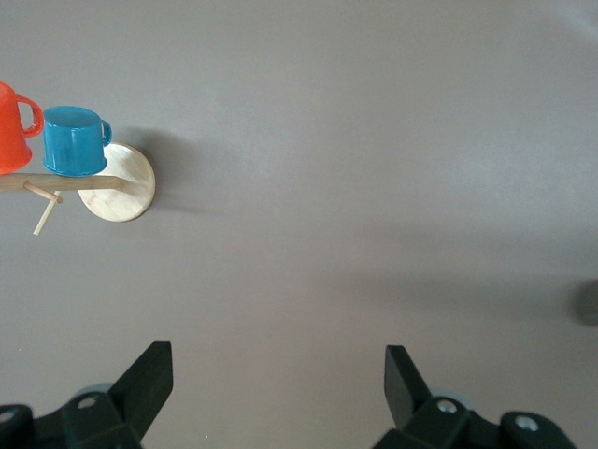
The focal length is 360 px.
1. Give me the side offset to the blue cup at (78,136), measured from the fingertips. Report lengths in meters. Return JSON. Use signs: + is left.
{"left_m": 0.271}
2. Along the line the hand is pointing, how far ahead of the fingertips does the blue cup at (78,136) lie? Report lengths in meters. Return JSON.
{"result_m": 0.300}
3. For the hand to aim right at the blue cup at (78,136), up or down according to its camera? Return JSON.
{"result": "up"}
